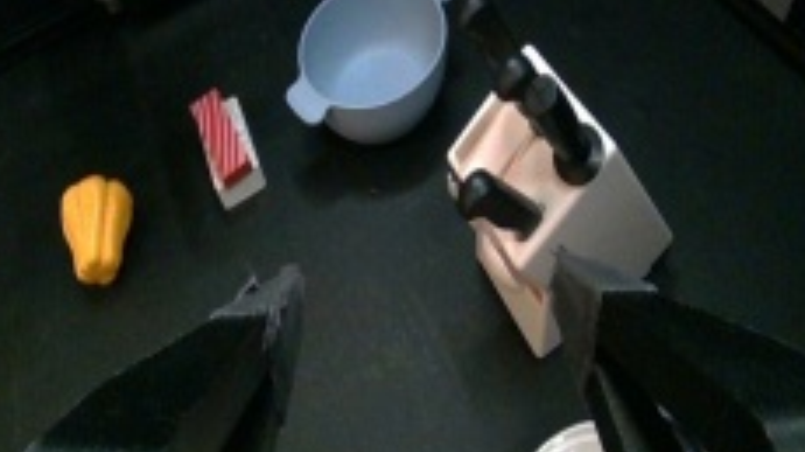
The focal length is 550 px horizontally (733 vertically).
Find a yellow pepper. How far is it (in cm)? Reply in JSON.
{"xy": [96, 233], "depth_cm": 40.1}
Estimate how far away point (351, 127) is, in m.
0.420
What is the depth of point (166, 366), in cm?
9.5
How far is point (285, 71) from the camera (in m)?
0.507
